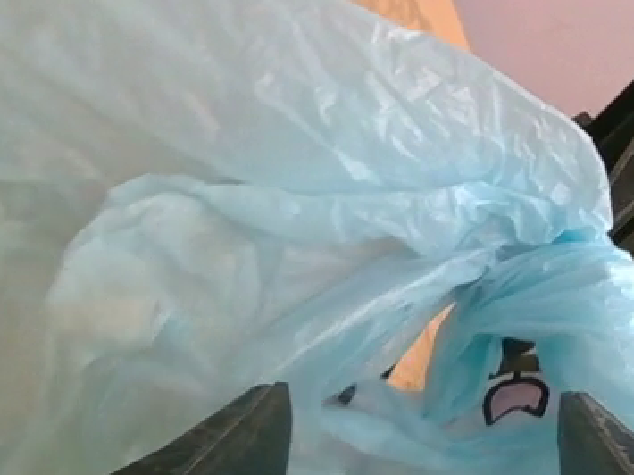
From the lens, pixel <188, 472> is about 0.100m away.
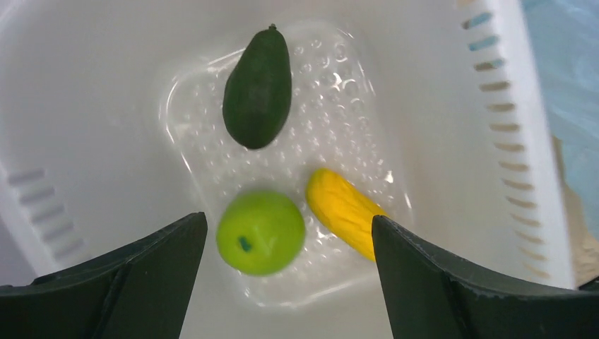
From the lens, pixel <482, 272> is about 0.083m away.
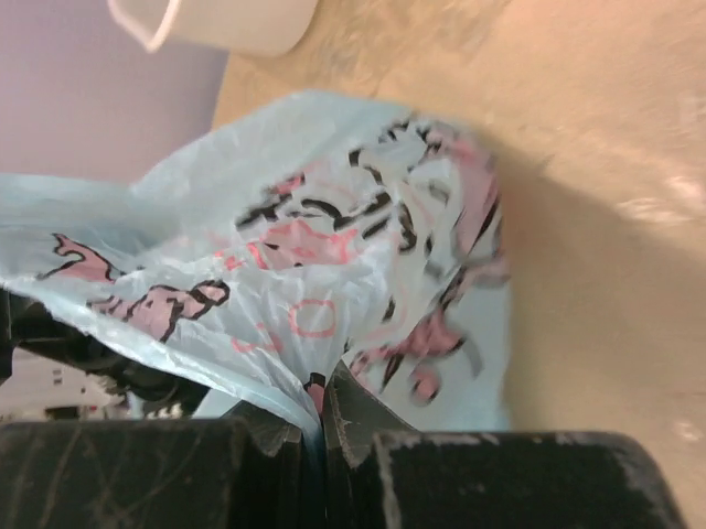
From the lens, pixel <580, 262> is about 0.287m away.
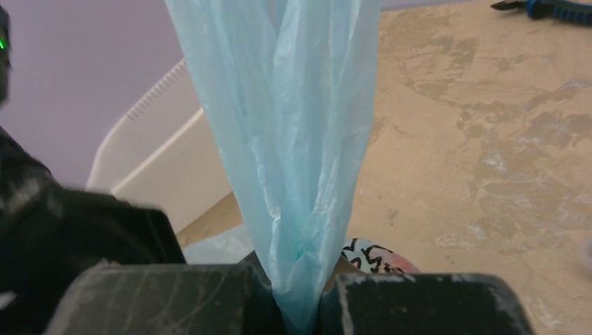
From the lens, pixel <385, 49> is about 0.484m away.
